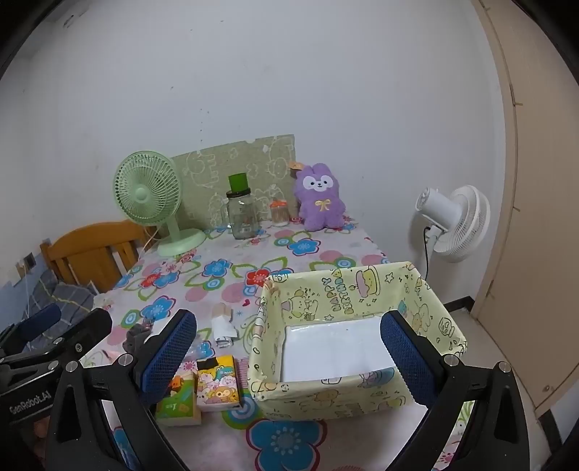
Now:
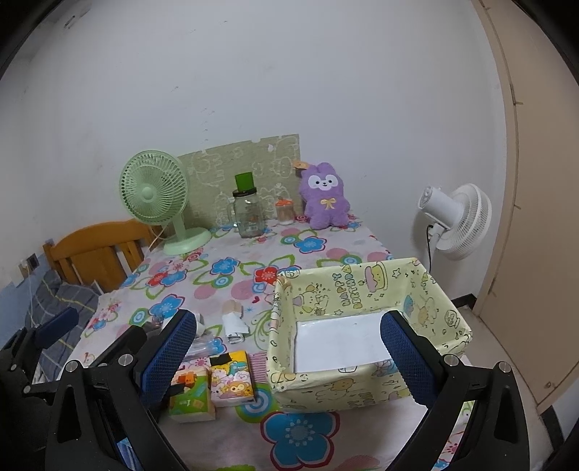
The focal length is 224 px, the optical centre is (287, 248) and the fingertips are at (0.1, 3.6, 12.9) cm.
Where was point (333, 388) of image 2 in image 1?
[317, 399]
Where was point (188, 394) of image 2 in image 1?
[174, 398]
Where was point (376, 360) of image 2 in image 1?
[364, 371]
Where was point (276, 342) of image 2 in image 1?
[259, 349]
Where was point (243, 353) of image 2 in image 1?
[230, 358]
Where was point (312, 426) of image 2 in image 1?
[298, 434]
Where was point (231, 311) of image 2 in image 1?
[220, 314]
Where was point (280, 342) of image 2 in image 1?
[264, 350]
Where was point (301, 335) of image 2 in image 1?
[290, 341]
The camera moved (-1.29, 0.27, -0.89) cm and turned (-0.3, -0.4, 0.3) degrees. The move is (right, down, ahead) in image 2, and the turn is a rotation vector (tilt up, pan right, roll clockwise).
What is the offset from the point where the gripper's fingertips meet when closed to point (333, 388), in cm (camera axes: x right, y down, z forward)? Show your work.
Match in image 1: (317, 399)
Lens distortion: too large to triangulate
Depth by eye ~ 16.1 cm
Right of the camera ~ 3.9 cm
Down from the camera ~ 12.0 cm
From the fingertips = (right, down, depth) - fingertips = (3.9, 12.0, 16.1) - (0.1, 3.6, 12.9) = (3.8, 8.4, 3.2) cm
Would closing now pinch that exact spot? no
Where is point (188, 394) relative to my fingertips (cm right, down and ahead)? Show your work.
Match in image 1: (174, 398)
Lens distortion: too large to triangulate
Depth by eye ~ 20.5 cm
Right of the camera ~ -11.9 cm
Down from the camera ~ 17.5 cm
From the fingertips = (right, down, depth) - fingertips = (-11.9, 17.5, 20.5) - (0.1, 3.6, 12.9) = (-12.0, 13.9, 7.6) cm
Would closing now pinch that exact spot? no
